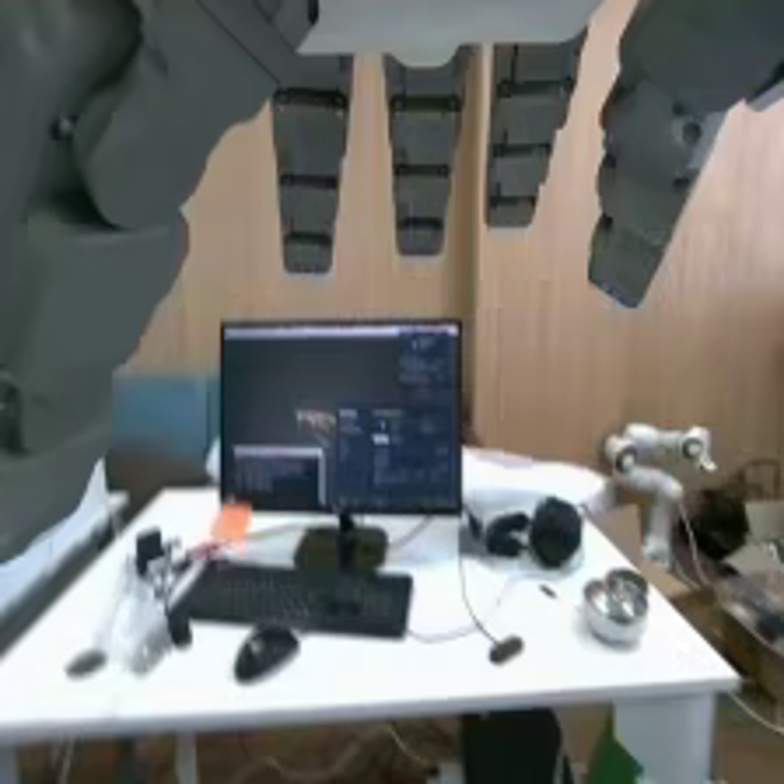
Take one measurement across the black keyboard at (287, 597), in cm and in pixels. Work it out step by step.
Physical size ≈ 41.4 cm
Opposite edges: (195, 590), (408, 607)
Size in pixels = √((408 − 195)² + (607 − 590)²) = 214 px
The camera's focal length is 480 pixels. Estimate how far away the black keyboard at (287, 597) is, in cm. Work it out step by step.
Depth = focal length × physical size ÷ size in pixels = 480 × 41.4 ÷ 214 = 92.9 cm
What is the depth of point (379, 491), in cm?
104.6
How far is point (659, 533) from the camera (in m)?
2.547
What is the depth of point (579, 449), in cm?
263.8
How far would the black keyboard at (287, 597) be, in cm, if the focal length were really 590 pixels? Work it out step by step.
Depth = focal length × physical size ÷ size in pixels = 590 × 41.4 ÷ 214 = 114.1 cm
